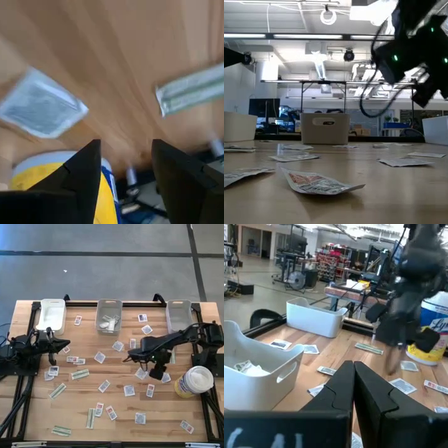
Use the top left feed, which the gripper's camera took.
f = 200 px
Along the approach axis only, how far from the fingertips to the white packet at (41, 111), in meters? 0.048 meters from the fingertips.
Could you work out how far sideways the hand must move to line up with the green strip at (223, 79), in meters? Should be 0.080 meters right.
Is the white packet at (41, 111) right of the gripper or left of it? From what I can see, left.
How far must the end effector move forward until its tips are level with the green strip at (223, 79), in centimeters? Still 6.5 centimeters.
